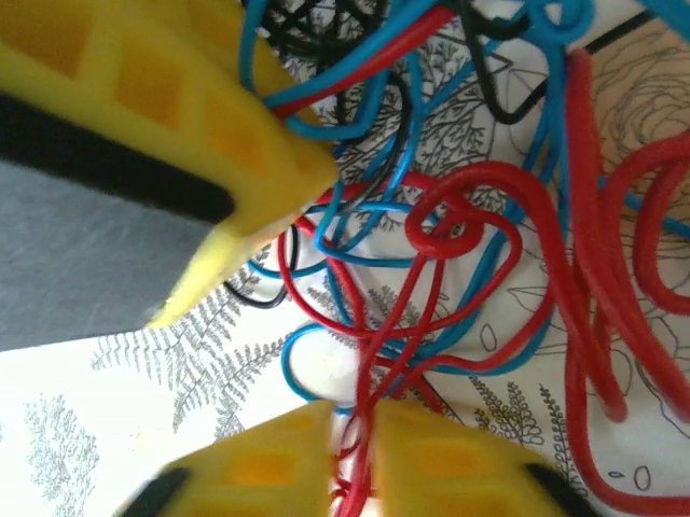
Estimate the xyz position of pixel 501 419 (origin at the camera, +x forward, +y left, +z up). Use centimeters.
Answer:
(8.4, -3.1, -3.2)

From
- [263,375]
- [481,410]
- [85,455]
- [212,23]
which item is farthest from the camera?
[85,455]

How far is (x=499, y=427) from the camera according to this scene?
85 mm

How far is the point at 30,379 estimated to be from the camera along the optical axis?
17.5 centimetres

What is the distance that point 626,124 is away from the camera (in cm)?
6.9

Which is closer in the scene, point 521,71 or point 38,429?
point 521,71

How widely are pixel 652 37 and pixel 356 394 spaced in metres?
0.087

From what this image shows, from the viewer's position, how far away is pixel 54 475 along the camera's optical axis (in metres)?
0.174

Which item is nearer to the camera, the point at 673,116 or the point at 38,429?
the point at 673,116

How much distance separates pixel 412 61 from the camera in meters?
0.082

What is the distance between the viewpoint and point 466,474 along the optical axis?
6.3 centimetres

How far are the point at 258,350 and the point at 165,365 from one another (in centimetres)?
4.0

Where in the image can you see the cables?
(485,248)

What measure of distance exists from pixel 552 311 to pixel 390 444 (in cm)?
3.8

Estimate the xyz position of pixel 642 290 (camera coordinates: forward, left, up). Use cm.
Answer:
(6.1, -4.3, -0.5)

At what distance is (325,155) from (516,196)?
3.2 centimetres

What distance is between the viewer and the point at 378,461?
0.065 meters

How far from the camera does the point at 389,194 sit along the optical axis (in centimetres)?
8.9
